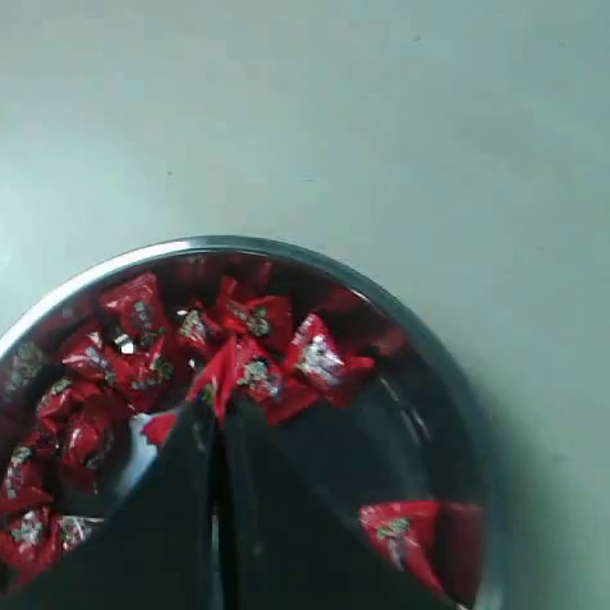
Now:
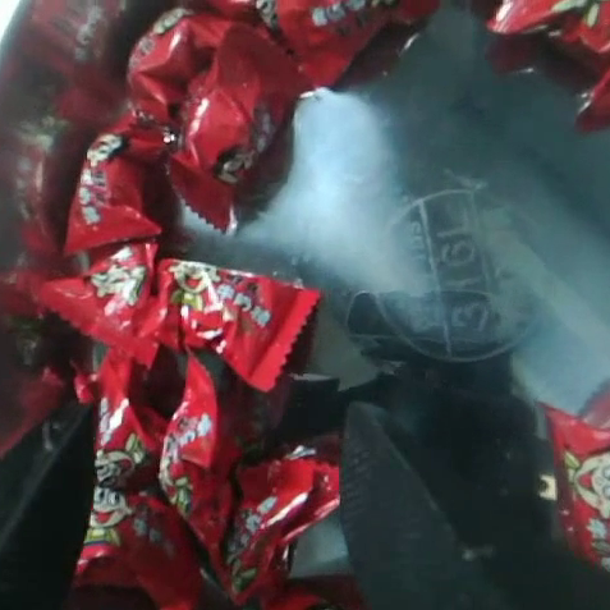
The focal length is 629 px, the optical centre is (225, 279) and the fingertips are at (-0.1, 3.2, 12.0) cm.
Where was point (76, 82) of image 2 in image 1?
[5, 416]
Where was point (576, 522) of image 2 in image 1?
out of view
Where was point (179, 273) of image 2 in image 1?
[63, 523]
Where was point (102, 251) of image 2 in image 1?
[17, 514]
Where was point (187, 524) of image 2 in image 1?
out of view
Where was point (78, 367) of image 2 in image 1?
[1, 589]
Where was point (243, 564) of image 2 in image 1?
out of view
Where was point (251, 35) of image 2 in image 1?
[101, 397]
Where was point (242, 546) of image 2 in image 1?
out of view
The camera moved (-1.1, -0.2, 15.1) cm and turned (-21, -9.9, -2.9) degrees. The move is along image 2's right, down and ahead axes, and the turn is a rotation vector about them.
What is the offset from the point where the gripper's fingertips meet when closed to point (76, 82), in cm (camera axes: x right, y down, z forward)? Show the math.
Match in image 1: (5, 416)
Lens distortion: small
With the camera's turn undone = (5, 416) rotated by (21, 9.9, 2.9) degrees = (123, 173)
Disparity in y = 173 - 82 = 91 px
Pixels from centre = 173 - 279 = -106 px
Depth = (focal length * move down - pixels from centre * move ahead) / disparity = (629 * (-0.2) - (-106) * 15.1) / 91 = (-125.8 - (-1600.6)) / 91 = 1474.8 / 91 = 16.2 cm
Right of the camera = (x - centre x) * depth / focal length = (76 - 225) * 16.2 / 629 = -3.8 cm
Down from the camera = (y - centre y) * depth / focal length = (82 - 279) * 16.2 / 629 = -5.1 cm
Offset = (right, down, depth) - fingertips = (-3.8, -5.1, 16.2) - (-0.1, 3.2, 12.0) = (-3.7, -8.3, 4.2) cm
Would the fingertips close on that exact spot? no
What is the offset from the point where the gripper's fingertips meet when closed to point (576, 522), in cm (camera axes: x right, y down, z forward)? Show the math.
Match in image 1: out of view, so can't triangulate
Estimated depth ≈ 12.1 cm
Right of the camera = (x - centre x) * depth / focal length = (576 - 225) * 12.1 / 629 = 6.8 cm
Down from the camera = (y - centre y) * depth / focal length = (522 - 279) * 12.1 / 629 = 4.7 cm
Offset = (right, down, depth) - fingertips = (6.8, 4.7, 12.1) - (-0.1, 3.2, 12.0) = (6.9, 1.5, 0.1) cm
Would the fingertips close on that exact spot? no
